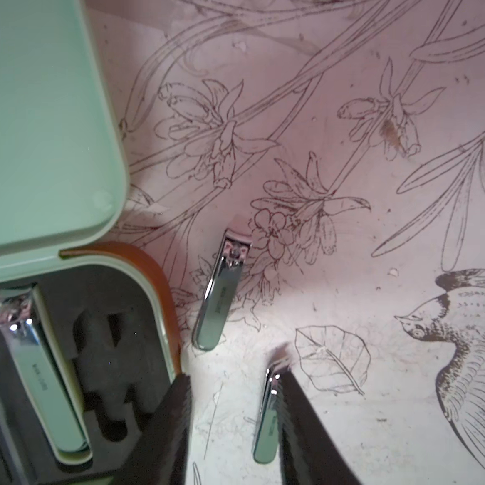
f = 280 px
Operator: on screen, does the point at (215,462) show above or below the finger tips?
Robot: below
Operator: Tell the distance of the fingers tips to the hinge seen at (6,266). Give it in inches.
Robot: 3.9
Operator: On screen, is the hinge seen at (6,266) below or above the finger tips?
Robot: above
